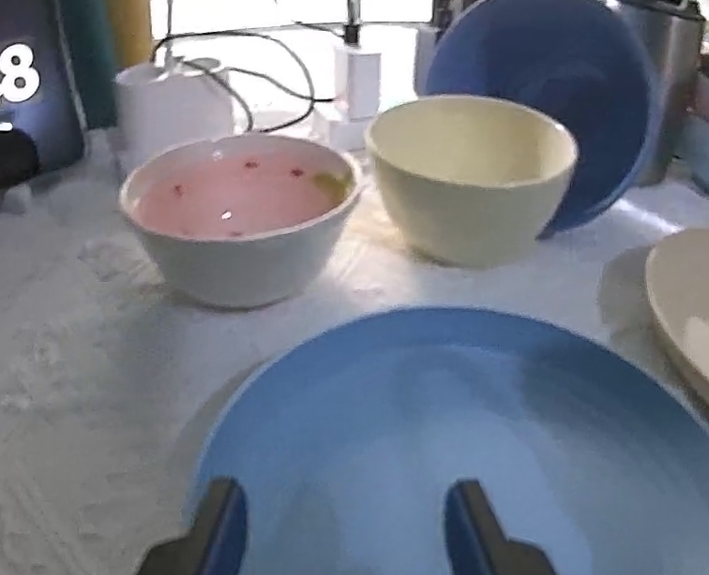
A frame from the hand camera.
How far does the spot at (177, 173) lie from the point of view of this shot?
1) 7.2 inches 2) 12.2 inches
2
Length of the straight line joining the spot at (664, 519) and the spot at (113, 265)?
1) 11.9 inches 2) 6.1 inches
1
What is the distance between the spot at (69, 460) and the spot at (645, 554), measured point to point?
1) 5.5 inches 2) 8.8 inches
2
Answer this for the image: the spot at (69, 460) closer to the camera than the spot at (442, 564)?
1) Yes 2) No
2
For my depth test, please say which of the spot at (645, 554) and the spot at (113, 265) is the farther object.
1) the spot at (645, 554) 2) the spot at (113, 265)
2
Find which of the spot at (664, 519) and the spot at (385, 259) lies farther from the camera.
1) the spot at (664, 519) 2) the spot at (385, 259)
2
